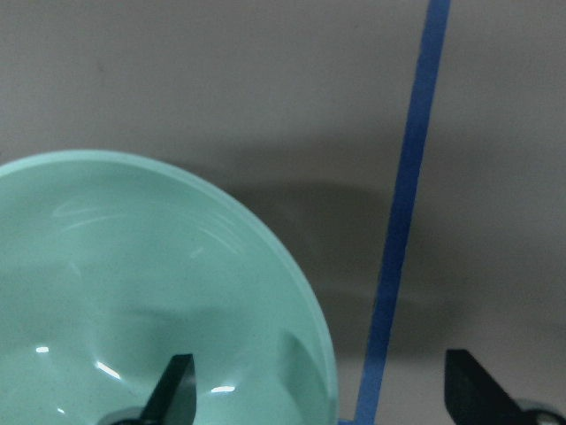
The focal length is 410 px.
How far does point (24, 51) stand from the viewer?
187mm

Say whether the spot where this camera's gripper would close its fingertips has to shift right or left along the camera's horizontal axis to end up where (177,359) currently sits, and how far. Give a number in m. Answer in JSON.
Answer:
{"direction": "left", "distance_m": 0.049}

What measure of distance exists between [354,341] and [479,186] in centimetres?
9.1

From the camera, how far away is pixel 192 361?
5.54 inches

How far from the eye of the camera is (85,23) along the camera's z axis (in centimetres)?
18.4

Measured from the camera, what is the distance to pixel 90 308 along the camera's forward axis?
0.180 m

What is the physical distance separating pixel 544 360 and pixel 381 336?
0.076 metres

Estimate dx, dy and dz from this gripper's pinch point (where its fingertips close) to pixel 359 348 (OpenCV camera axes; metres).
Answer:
(0.022, 0.006, 0.032)

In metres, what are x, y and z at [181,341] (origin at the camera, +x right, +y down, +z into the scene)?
(-0.046, 0.057, 0.182)

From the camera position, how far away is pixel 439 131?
0.181 m

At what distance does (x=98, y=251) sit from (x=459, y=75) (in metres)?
0.173

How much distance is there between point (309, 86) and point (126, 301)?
12.5 cm

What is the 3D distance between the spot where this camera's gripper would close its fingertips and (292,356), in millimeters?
15

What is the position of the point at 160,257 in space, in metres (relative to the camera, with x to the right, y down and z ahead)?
(-0.054, 0.019, 0.179)

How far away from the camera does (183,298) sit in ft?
0.593

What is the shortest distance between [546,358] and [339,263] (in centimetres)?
10.5

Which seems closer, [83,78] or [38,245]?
[38,245]

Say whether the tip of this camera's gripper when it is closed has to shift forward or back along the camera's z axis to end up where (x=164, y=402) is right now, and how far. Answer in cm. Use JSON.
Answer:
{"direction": "back", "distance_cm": 4.7}

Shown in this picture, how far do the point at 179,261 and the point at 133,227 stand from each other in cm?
2.4

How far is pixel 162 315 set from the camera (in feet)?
0.595

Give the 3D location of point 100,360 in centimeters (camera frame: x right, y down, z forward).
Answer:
(-8.3, 6.5, 18.3)

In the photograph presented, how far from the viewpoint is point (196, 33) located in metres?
0.182

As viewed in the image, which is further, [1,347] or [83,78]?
[83,78]

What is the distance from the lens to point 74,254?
172 mm
